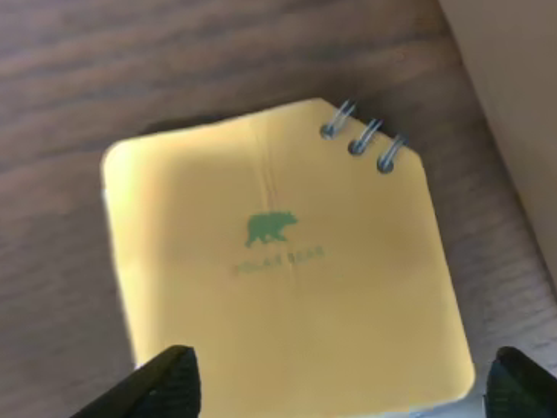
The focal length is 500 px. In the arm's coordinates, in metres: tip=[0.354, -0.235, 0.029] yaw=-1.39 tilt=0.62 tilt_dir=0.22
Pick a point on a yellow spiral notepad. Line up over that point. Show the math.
Yellow spiral notepad: at (290, 267)
Going straight down, the gripper lands at: (338, 355)
Error right in the image ≈ -0.012 m
Error up in the image ≈ 0.020 m
Image right, in the arm's axes = (cos(yaw), sin(yaw)) = (cos(-1.39), sin(-1.39)) = (0.180, -0.984)
Image up, in the arm's axes = (-sin(yaw), cos(yaw)) = (0.984, 0.180)
Move = error right · image right + error up · image up = -0.012 · (0.180, -0.984) + 0.020 · (0.984, 0.180) = (0.018, 0.015) m
Goal = tip + move = (0.354, -0.235) + (0.018, 0.015) = (0.372, -0.220) m
Distance to move = √(0.018² + 0.015²) = 0.023 m
Already lined up (within 0.02 m)? 0.023 ≥ 0.02, so no
